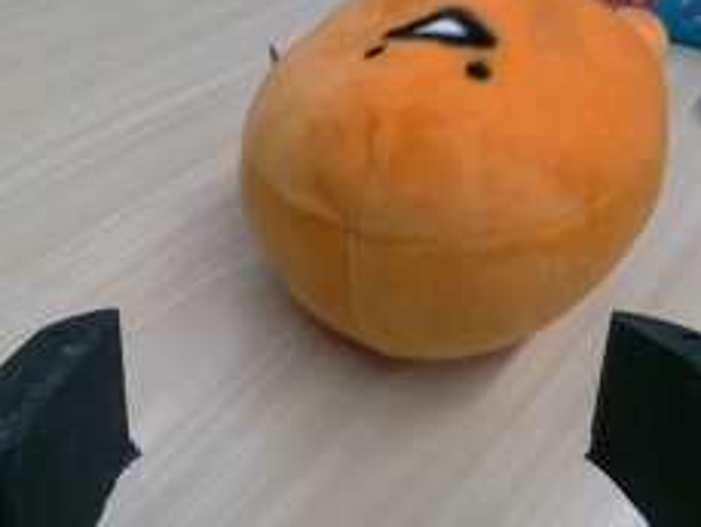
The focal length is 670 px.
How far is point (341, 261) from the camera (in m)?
0.172
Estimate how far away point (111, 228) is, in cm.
26.1
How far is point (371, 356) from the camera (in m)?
0.226
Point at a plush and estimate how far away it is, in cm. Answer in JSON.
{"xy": [454, 154], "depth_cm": 15.1}
